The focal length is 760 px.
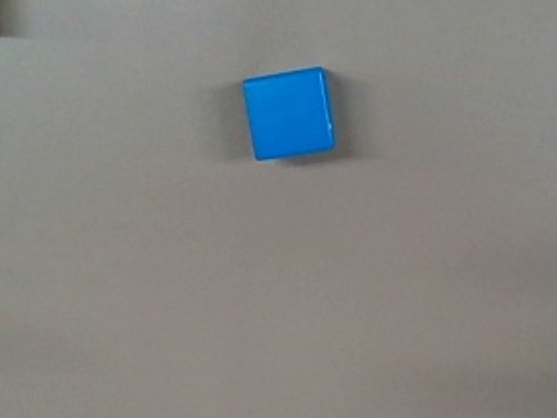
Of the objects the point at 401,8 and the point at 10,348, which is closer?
the point at 401,8

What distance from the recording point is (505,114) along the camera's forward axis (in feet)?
1.681

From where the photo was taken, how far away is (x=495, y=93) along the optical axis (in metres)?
0.510

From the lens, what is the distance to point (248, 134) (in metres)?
0.528

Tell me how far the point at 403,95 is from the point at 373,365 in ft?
0.636

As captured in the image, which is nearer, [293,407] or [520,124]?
[520,124]

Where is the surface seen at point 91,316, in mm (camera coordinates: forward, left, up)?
(562, 139, -81)

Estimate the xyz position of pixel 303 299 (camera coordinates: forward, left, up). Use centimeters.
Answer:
(54.7, -1.8, -6.6)

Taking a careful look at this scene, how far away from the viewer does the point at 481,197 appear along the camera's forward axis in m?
0.523

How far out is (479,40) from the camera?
1.659ft

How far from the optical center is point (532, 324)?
53.6cm

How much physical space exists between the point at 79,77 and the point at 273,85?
0.467 feet

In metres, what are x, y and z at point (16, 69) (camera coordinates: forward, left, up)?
(0.533, 0.176, 0.092)

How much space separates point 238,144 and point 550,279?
0.238m

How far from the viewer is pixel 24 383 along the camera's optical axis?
57.7 cm

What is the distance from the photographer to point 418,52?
510mm

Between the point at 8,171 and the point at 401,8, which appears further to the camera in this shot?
the point at 8,171

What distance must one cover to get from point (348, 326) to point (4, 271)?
10.04 inches

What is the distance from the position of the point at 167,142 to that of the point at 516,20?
24.2cm

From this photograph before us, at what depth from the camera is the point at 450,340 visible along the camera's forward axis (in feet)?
1.782
